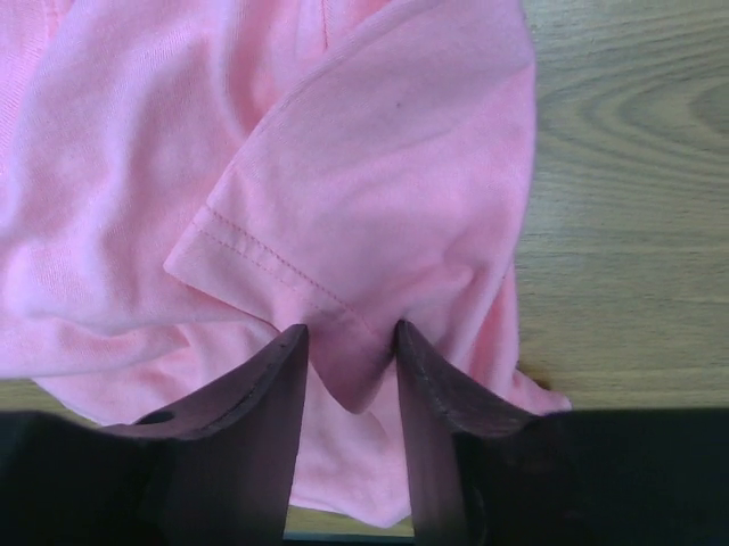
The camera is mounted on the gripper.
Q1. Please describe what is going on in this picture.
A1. A crumpled pink garment, likely a T-shirt, lies on a surface with a wood grain pattern. Two dark gripper fingers reach in from the bottom, with their tips on either side of a stitched, hemmed corner of the fabric.

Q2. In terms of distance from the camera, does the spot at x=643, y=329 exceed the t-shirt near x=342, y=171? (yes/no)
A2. Yes.

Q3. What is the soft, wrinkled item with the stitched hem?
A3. It is a piece of pink clothing, probably a shirt.

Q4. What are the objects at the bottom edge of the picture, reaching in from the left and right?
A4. They are the two dark fingers of a gripper.

